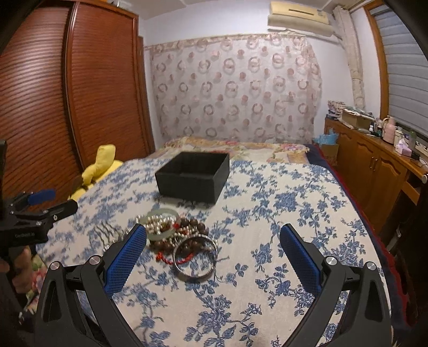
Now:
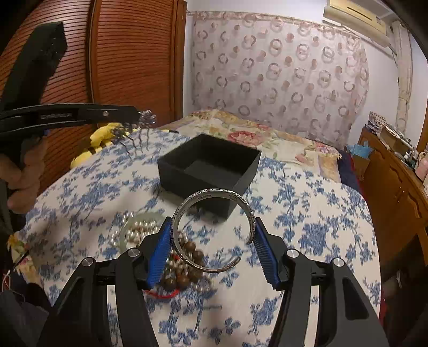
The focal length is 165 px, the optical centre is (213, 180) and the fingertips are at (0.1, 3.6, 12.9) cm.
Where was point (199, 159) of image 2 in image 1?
[183, 172]
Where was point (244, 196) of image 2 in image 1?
[224, 188]
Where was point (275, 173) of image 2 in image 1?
[245, 168]
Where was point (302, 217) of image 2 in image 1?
[272, 191]
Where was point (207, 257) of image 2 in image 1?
[208, 228]
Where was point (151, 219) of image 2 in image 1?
[159, 214]
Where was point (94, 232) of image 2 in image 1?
[113, 236]
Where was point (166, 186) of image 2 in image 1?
[164, 193]
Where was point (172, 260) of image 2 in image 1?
[183, 233]
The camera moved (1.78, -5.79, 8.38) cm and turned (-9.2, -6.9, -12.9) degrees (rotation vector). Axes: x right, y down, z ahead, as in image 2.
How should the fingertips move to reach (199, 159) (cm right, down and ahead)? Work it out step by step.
Same point in image 1: (183, 172)
Lens distortion: small
With the camera's turn undone = (183, 172) rotated by (9.2, 6.9, 12.9) degrees = (208, 141)
Parallax in y = 141 - 159 = -18 px
Pixels from centre = 141 - 180 = -39 px
Depth = (focal length × move down - pixels from centre × move ahead) / parallax = (165 × (-5.79) - (-39) × 8.38) / (-18) = (-955.35 - (-326.82)) / (-18) = -628.53 / (-18) = 34.9 cm
Right of the camera ≈ -2.8 cm
Down from the camera ≈ -4.5 cm
From the fingertips = (right, down, depth) - fingertips = (-2.8, -4.5, 34.9) - (0.1, 3.6, 12.9) = (-2.9, -8.1, 22.0) cm
Between the fingers? no
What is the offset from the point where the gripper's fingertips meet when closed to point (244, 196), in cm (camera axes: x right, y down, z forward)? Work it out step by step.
Same point in image 1: (224, 188)
Lens distortion: small
With the camera's turn undone = (224, 188) rotated by (9.2, 6.9, 12.9) degrees = (245, 166)
Parallax in y = 166 - 196 = -30 px
Pixels from centre = 166 - 180 = -14 px
Depth = (focal length × move down - pixels from centre × move ahead) / parallax = (165 × (-5.79) - (-14) × 8.38) / (-30) = (-955.35 - (-117.32)) / (-30) = -838.03 / (-30) = 27.9 cm
Right of the camera ≈ 5.4 cm
Down from the camera ≈ 2.8 cm
From the fingertips = (right, down, depth) - fingertips = (5.4, 2.8, 27.9) - (0.1, 3.6, 12.9) = (5.3, -0.8, 15.0) cm
Between the fingers? no
